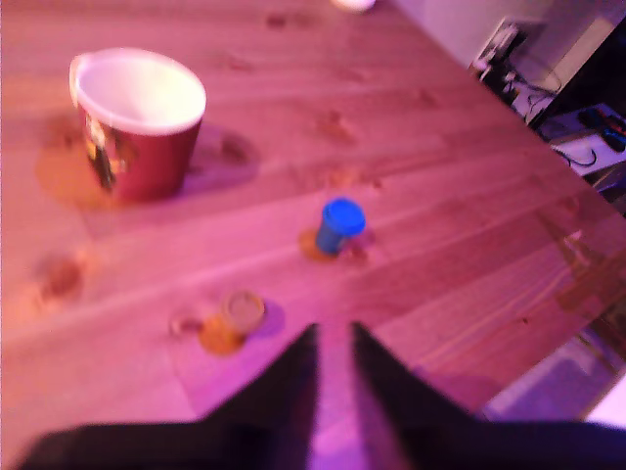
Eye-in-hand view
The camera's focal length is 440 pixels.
Depth reading at point <581, 446> in centimetres? Roughly is fine.
5
Estimate depth: point <396, 446>. Report lengths in centimetres. Roughly is fine.
7
I want to know how far point <440, 36> is from the camera. Report lengths in centimetres. Roughly is fine.
121
How much extra distance from the camera does point <265, 62> have compared with point <47, 30> in centimetres? Roughly is fine.
10
Work out how far point <582, 28> is from the camera's viewpoint. Report lengths in centimetres. Roughly is fine.
167
distance camera point <170, 156>
Report lengths in centimetres. Roughly is fine.
31
Estimate the true distance between point <396, 446> and point <47, 30>. Report lengths in centimetres. Roughly is fine.
50
How much is the distance from point <265, 62> to point <170, 156> in centimetres? Roughly is fine.
27
